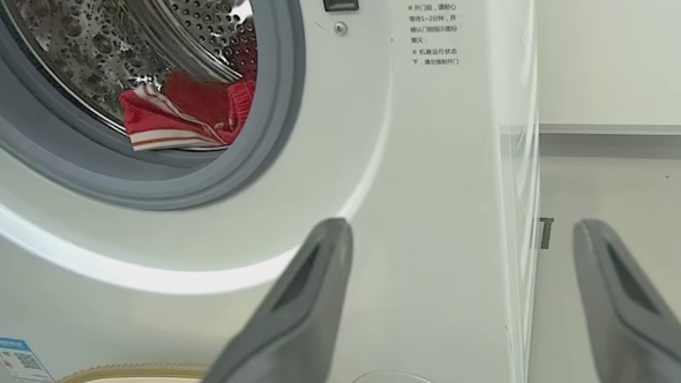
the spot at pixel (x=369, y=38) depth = 36 cm.
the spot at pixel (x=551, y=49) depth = 87 cm.
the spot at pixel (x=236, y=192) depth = 46 cm.
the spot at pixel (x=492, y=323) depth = 43 cm.
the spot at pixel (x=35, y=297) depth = 58 cm.
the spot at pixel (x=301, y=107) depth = 40 cm.
